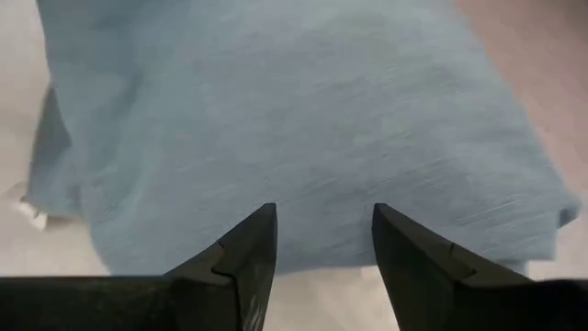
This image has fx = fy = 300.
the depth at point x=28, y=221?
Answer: Maybe 22.1 cm.
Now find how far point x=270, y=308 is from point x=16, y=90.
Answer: They're about 27.1 cm apart.
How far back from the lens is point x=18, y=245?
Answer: Roughly 21.7 cm.
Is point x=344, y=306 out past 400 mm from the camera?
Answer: No.
